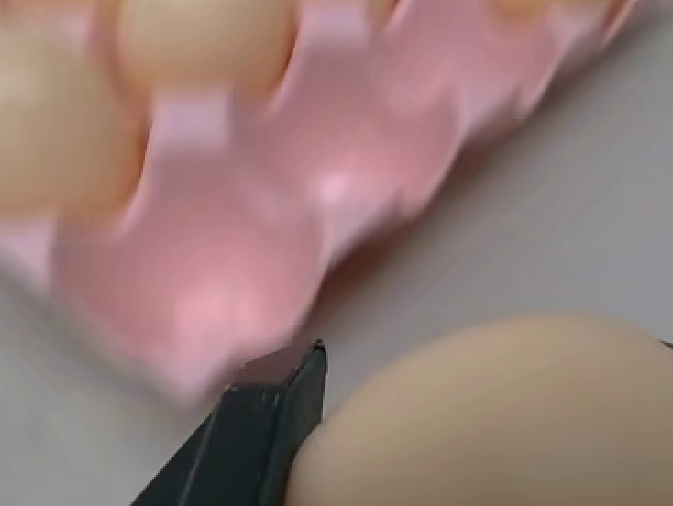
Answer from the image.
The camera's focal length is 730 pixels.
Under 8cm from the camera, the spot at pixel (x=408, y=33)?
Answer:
No.
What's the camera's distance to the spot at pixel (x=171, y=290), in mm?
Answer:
143mm.
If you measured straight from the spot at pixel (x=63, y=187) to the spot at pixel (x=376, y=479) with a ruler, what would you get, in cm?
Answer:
9.8cm.
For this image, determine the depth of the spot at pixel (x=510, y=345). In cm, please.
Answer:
7.0cm.
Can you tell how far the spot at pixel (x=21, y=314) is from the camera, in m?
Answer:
0.153m.
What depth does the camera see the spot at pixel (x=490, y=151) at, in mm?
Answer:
187mm.
